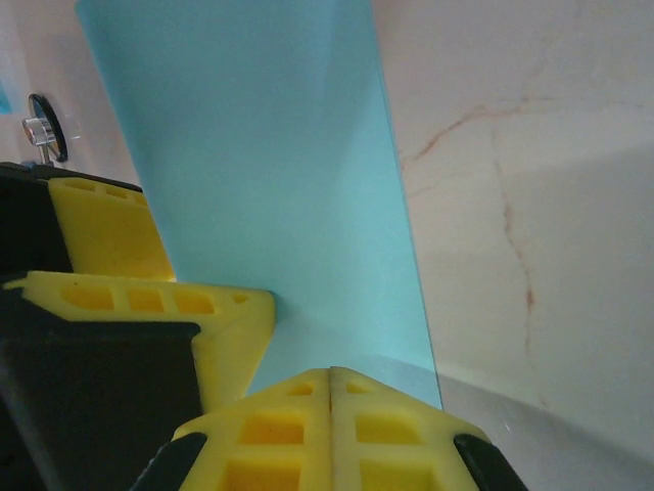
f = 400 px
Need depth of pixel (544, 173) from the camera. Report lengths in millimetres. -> 65 mm.
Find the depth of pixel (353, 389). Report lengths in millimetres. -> 81 mm.
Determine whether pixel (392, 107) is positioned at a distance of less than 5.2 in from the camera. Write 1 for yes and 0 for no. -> 1
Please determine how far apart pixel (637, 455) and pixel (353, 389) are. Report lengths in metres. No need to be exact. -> 0.05 m.
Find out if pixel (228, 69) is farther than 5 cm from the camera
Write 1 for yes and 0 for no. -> 1
